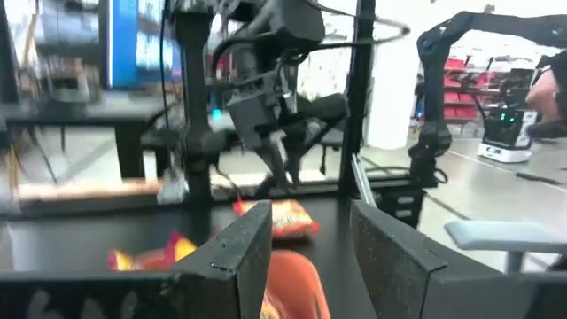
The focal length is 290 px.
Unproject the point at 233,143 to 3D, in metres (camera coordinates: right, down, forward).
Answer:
(-0.069, -0.024, 0.379)

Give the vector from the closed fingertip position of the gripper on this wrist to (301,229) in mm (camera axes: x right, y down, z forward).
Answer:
(17, 99, 397)

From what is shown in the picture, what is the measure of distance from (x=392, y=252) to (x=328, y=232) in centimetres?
48.9

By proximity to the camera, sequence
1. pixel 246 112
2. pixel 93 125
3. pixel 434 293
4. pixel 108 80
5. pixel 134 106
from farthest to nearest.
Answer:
pixel 134 106 > pixel 93 125 > pixel 108 80 > pixel 246 112 > pixel 434 293

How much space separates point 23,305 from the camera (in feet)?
0.118

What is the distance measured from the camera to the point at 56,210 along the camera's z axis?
1.816 feet

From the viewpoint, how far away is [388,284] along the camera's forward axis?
0.246 feet

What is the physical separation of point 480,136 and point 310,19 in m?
4.934

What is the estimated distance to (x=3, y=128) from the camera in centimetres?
86.9

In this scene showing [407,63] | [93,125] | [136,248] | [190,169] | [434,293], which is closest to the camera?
[434,293]

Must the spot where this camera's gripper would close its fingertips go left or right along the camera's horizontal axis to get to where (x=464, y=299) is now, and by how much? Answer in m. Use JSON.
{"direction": "right", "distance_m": 0.020}

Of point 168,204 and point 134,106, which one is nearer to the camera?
point 168,204

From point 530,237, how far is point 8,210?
1023 mm

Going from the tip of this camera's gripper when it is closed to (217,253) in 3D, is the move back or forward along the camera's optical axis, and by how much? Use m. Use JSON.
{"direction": "back", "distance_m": 0.045}

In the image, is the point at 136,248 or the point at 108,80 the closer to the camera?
the point at 136,248

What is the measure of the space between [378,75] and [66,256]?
13.782 ft

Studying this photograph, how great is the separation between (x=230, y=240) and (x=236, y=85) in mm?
308

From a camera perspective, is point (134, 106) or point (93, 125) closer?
point (93, 125)

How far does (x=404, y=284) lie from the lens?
6.8 cm

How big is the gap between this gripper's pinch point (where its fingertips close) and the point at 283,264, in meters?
0.255

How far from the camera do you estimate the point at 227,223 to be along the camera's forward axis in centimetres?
56.0

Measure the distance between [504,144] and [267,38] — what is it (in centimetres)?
494.6

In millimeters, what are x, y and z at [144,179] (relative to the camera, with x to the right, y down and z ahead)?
(-490, 60, 992)

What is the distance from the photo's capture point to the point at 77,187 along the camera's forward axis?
661 mm

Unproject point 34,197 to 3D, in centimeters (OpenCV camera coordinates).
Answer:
(-53.0, 7.4, 59.7)

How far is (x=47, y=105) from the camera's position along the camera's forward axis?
896 millimetres

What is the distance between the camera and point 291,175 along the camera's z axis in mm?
381
